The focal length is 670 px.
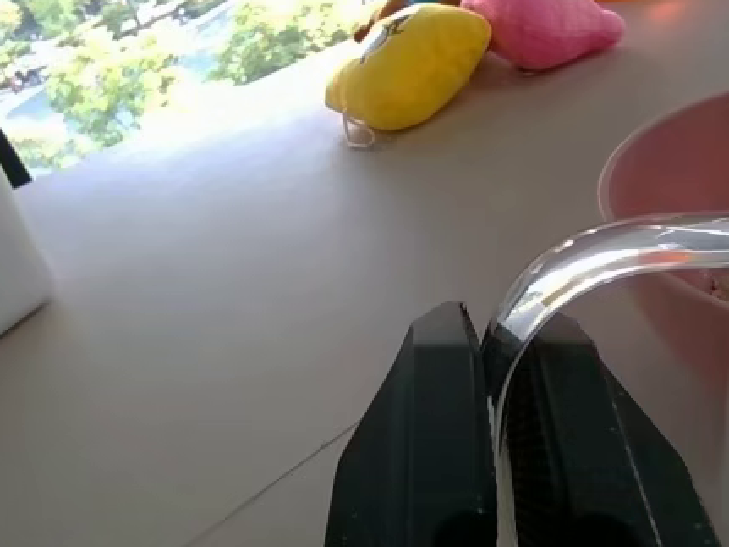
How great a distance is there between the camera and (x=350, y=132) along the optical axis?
417 millimetres

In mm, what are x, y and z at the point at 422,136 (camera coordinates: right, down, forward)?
(34, -81, 393)

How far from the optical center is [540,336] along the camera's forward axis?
0.261ft

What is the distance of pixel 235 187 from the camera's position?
410 mm

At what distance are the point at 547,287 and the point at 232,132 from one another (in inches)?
17.39

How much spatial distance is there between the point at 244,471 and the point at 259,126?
32.7 cm

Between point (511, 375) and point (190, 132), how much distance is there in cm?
48.3

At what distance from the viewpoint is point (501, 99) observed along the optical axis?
1.320ft

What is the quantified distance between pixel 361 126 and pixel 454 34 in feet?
0.252

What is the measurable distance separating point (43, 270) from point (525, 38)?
29.2 cm

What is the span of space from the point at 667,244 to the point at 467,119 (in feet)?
1.065

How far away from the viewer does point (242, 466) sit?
0.212m

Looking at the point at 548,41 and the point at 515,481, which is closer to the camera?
the point at 515,481

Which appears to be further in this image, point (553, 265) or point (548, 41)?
point (548, 41)

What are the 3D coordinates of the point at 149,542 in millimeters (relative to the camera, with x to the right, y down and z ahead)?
(-62, 78, 196)

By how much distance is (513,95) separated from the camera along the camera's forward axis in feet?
1.311

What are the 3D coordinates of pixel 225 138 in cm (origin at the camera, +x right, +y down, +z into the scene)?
(-9.8, -9.7, 48.8)

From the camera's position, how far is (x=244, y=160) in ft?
1.451

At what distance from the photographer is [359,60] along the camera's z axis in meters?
0.389

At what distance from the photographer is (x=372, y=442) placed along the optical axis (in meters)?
0.068
